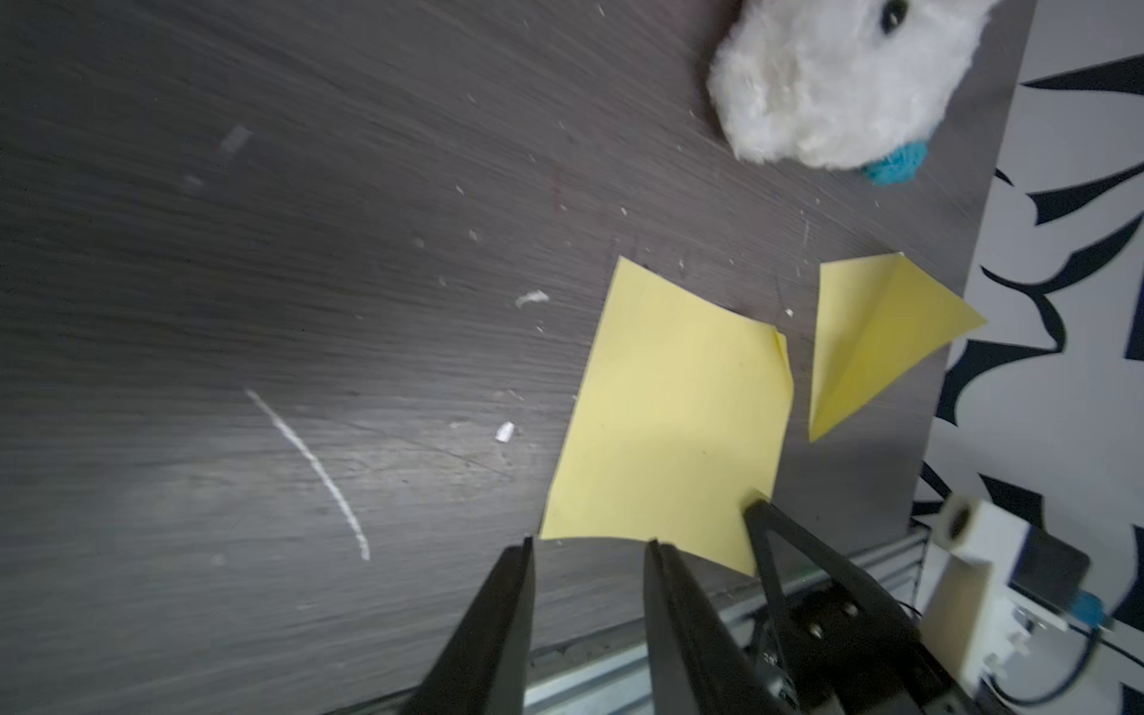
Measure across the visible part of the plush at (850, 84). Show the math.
Actual span ≈ 13.9 cm
Edges: (708, 84), (957, 84)
Apparent span = 957 - 708 = 249 px
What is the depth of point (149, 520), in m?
0.13
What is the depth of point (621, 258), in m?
0.21
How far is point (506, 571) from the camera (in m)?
0.08
